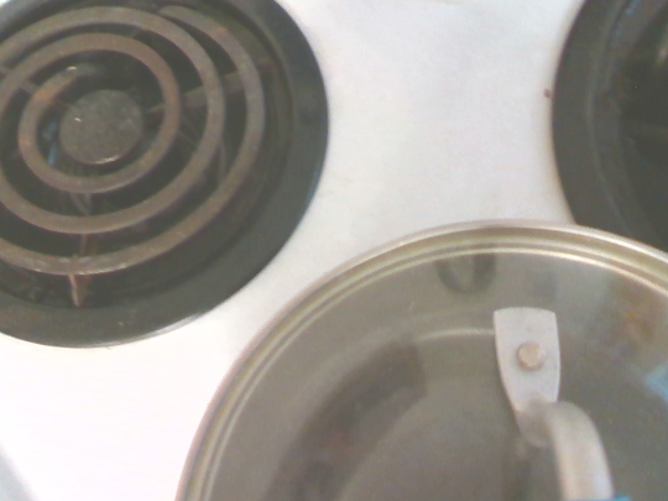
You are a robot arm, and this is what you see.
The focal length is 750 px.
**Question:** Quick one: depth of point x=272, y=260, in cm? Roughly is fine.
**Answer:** About 30 cm.

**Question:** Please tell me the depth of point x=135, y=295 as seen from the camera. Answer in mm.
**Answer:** About 290 mm.

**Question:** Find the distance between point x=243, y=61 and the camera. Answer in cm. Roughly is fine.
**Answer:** About 32 cm.

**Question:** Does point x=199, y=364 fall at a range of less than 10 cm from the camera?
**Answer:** Nope.

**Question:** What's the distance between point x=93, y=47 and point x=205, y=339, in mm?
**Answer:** About 140 mm.

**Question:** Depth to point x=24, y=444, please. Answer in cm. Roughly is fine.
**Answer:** About 28 cm.

